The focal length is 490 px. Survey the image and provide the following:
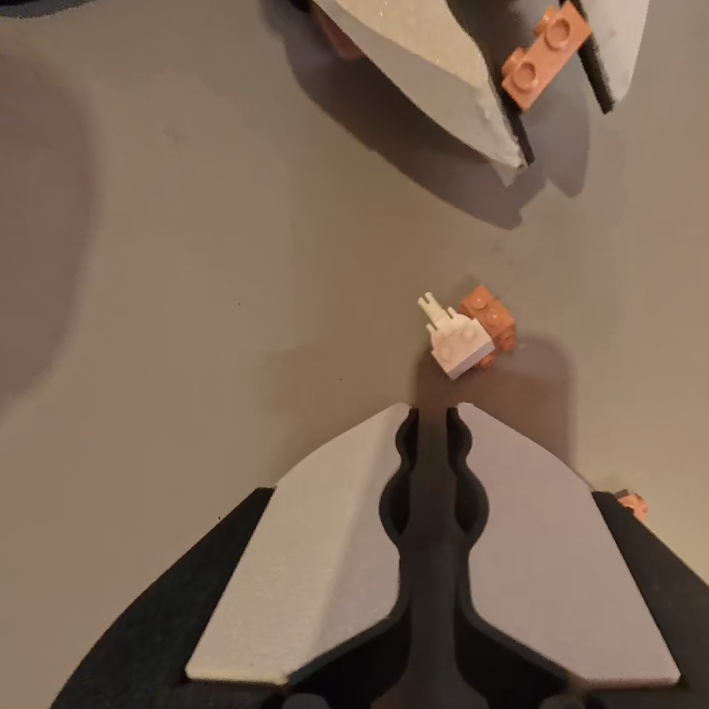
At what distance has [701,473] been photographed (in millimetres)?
120

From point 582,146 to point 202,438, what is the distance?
0.518 feet

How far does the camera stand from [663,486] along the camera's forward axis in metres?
0.123

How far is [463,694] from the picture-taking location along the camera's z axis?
0.410 ft

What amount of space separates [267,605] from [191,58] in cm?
22.0

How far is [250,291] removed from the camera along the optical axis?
0.190 metres

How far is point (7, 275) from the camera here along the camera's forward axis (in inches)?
9.16

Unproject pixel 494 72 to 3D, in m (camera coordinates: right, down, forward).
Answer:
(0.030, -0.056, 0.110)

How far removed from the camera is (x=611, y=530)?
76 mm

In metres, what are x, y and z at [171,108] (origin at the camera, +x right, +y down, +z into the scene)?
(-0.066, -0.089, 0.225)

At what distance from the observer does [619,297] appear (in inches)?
5.62

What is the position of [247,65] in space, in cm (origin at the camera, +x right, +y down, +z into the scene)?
(-3.6, -10.3, 21.7)

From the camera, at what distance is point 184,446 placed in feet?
0.598

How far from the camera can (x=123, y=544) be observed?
7.09 inches
